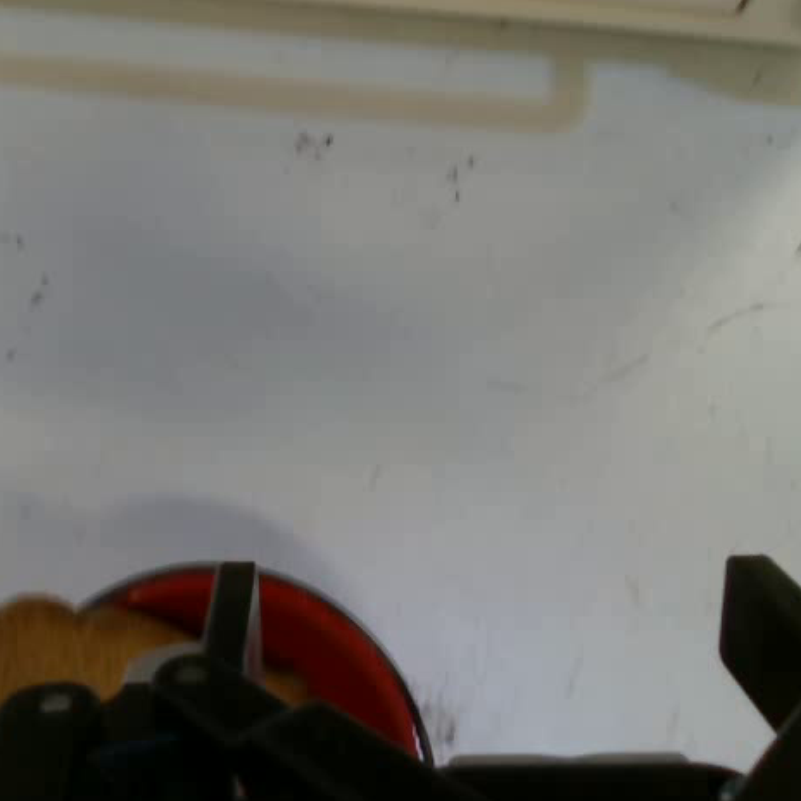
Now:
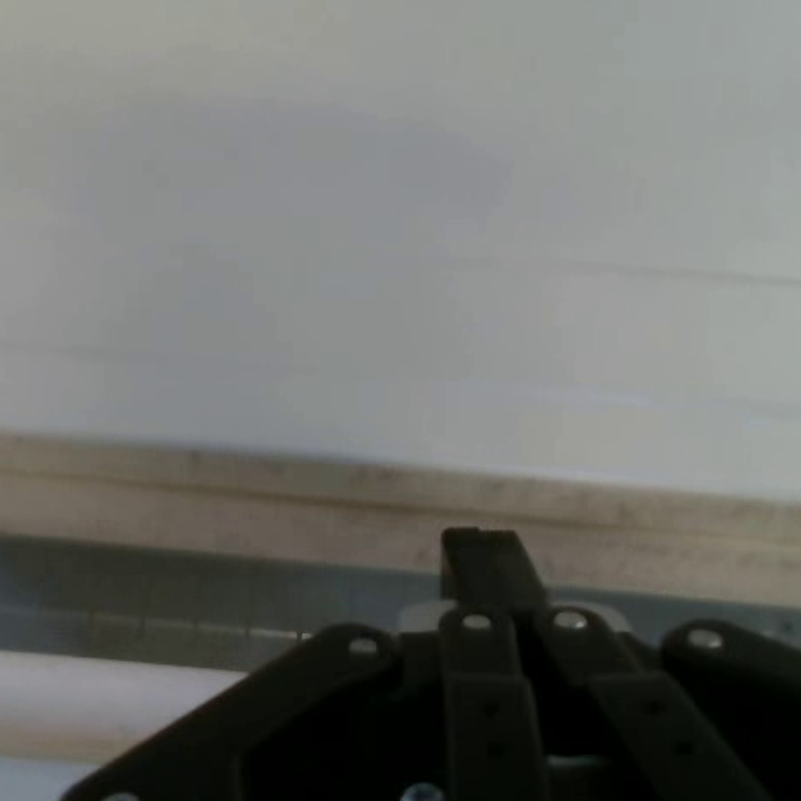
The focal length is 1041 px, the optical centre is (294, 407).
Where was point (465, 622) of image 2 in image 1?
on the gripper
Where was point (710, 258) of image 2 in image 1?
out of view
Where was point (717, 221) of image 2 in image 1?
out of view
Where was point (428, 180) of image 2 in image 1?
out of view
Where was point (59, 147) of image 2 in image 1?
out of view
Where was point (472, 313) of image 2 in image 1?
out of view
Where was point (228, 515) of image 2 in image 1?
out of view
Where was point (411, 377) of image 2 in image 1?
out of view
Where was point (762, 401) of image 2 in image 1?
out of view
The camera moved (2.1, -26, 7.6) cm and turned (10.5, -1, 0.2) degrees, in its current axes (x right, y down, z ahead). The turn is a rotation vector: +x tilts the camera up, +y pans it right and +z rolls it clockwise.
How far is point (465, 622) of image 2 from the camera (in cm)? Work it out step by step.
In image 1: it moves with the camera, so can't triangulate
Depth by eye: about 13.5 cm
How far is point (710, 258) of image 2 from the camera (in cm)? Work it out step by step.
In image 1: out of view, so can't triangulate
Depth by eye: about 24.9 cm
